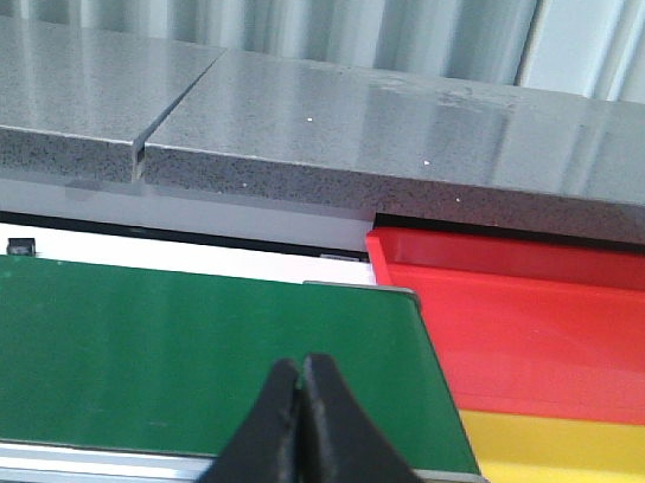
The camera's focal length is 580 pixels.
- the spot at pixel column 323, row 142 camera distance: 59 centimeters
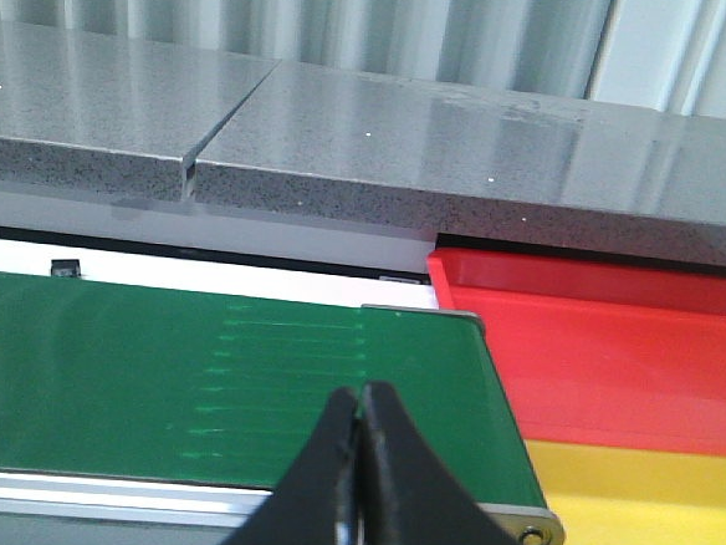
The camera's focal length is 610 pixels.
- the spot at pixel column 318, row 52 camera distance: 107 centimeters
